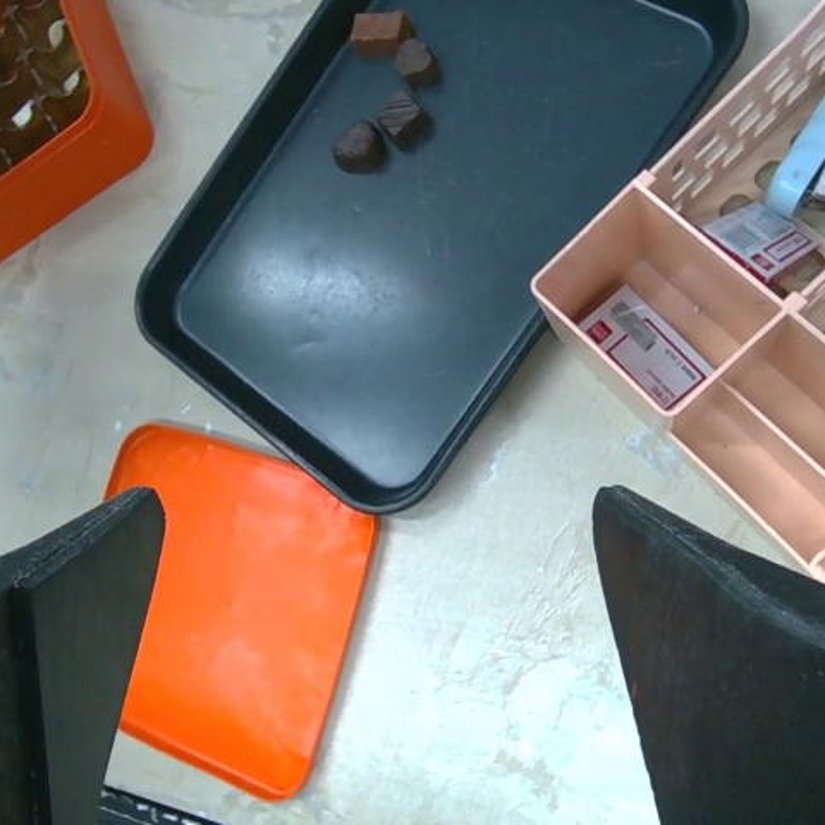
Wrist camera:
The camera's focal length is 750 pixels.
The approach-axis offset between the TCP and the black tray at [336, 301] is 264 mm.
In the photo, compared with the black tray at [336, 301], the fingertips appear lower.
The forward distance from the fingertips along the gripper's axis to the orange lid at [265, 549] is 140 mm.
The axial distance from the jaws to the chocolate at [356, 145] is 333 mm.
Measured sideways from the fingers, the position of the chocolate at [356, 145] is 15 mm to the left.
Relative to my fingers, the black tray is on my left.
